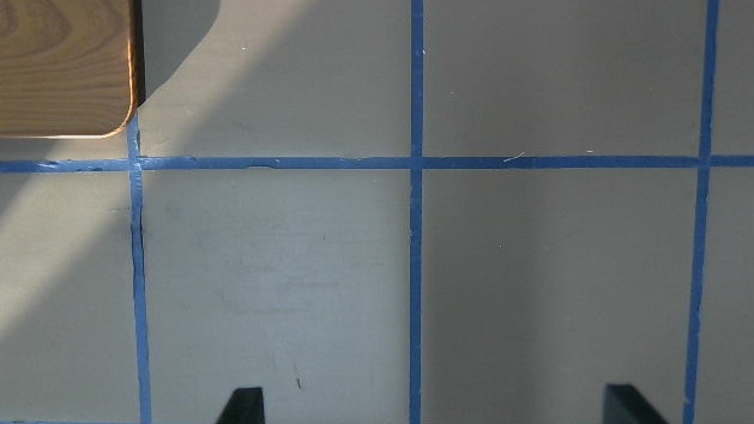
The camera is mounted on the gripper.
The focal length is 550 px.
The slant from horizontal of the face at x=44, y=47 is 1°.
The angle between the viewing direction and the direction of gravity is 8°.
